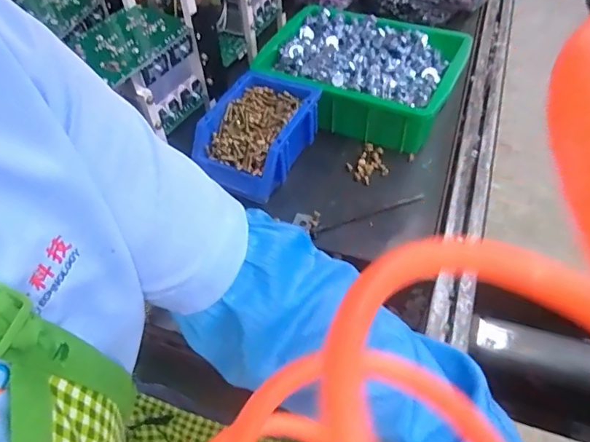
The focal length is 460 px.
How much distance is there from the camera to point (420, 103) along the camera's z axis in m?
0.54

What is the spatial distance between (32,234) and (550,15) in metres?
0.87

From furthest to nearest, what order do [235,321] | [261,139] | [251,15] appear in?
[251,15], [261,139], [235,321]

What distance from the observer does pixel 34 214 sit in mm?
196

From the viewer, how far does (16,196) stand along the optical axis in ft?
0.62

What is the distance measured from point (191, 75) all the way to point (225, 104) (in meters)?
0.07

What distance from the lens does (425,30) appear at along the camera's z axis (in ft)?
2.06

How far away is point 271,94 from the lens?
57.8 cm

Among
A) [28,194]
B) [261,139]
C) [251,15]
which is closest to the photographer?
[28,194]

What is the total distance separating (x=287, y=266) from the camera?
29.3 centimetres

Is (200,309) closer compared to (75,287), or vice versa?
(75,287)

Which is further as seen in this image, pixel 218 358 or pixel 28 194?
pixel 218 358

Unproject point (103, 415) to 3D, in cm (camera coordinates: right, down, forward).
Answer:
(-10.1, 10.3, 23.6)

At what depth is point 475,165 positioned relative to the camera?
1.937 ft

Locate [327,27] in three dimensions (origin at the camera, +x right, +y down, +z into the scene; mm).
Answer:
(44, -266, 650)

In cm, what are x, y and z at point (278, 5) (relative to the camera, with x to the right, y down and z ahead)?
(-2.6, -33.5, 73.4)

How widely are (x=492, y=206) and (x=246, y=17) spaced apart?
1.385 feet

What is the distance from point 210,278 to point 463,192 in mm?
388

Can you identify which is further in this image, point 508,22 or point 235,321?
point 508,22

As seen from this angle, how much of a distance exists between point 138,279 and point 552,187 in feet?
1.59

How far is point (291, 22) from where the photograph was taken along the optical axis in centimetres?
66.7

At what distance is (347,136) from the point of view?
60.8cm

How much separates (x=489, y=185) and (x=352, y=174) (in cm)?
15.9
